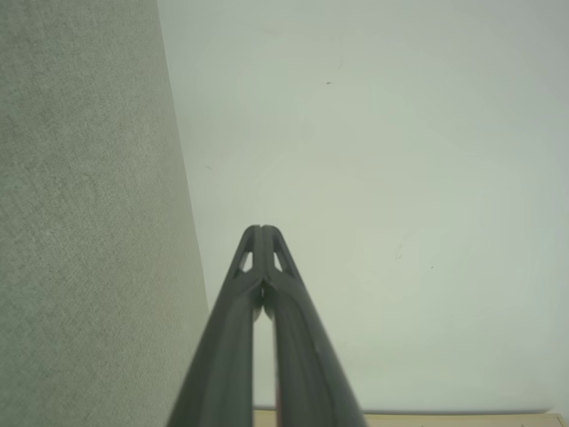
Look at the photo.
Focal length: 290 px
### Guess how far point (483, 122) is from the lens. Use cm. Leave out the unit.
58.5

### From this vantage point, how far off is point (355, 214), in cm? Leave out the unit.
72.1

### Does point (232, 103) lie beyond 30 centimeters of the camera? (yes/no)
Yes

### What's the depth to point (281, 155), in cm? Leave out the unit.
64.0

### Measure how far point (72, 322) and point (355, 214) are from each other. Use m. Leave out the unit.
0.640

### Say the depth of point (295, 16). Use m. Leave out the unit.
0.508

